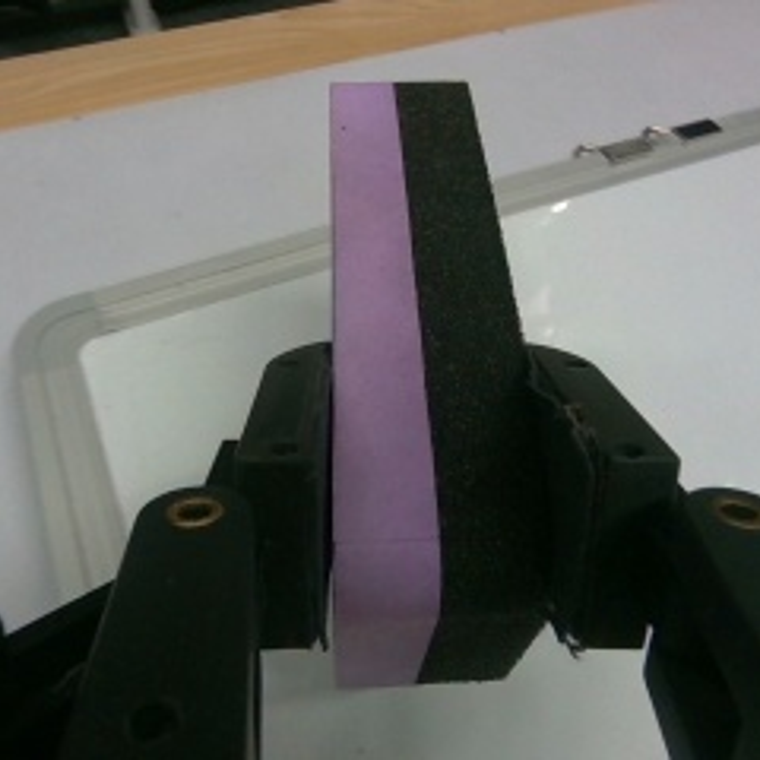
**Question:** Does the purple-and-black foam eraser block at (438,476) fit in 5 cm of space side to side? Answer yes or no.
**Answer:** yes

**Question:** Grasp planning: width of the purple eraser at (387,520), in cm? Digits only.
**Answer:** 1.1

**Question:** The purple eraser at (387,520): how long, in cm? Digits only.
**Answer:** 10.3

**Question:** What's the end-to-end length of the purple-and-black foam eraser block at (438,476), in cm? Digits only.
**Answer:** 10.3

